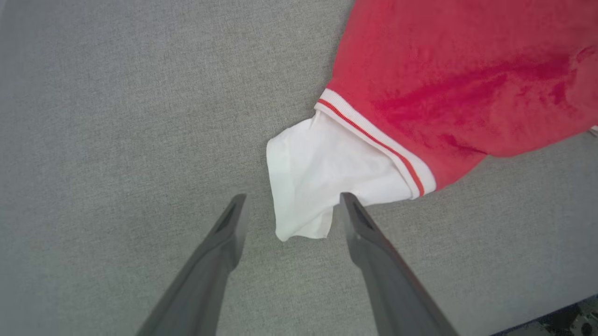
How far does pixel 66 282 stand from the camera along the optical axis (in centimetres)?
16.5

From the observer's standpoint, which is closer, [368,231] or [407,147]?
[368,231]

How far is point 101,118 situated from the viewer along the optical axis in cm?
19.0

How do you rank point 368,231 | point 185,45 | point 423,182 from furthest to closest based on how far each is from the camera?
point 185,45 → point 423,182 → point 368,231

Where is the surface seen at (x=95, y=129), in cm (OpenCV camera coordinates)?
(-17.1, -2.7, 18.8)

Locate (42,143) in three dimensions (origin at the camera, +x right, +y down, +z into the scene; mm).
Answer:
(-223, -16, 188)

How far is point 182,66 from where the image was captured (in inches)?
7.80

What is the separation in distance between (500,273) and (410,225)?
87 millimetres

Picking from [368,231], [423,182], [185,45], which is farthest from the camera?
[185,45]

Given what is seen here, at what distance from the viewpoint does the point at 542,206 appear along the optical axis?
0.182 metres

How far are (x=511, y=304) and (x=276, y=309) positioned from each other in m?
0.191

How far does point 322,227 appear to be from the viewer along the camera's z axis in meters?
0.170

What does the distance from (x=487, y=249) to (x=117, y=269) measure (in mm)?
288

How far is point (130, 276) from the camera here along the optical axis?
164 mm

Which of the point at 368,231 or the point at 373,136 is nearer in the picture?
the point at 368,231

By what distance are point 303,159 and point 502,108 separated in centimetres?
15.3

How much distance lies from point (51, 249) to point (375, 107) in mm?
276

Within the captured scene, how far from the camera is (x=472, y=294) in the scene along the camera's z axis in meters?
0.174

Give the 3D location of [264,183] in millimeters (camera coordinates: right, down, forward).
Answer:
(-25, 17, 176)

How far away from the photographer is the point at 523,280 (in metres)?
0.177

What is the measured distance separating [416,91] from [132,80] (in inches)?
9.29

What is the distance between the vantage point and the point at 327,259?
0.172 meters

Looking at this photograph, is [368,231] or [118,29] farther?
[118,29]
